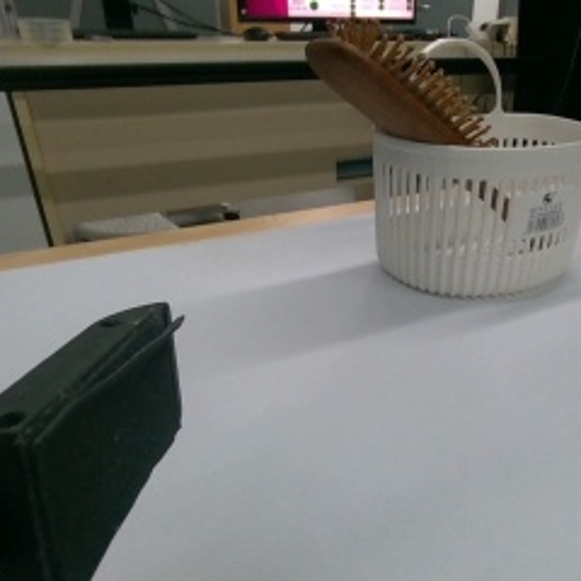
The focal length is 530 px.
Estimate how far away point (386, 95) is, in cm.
28.0
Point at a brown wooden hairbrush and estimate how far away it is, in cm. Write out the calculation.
Location: (386, 78)
Opposite edges: (335, 35), (465, 144)
Size in the image = √((465 − 335)² + (144 − 35)²) = 170 px
True size ≈ 9.4 cm
Depth = focal length × true size / size in the image = 530 × 9.4 / 170 = 29.3 cm
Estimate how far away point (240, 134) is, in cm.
143.2
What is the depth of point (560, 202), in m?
0.333
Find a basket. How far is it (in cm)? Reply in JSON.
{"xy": [478, 204], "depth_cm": 31.5}
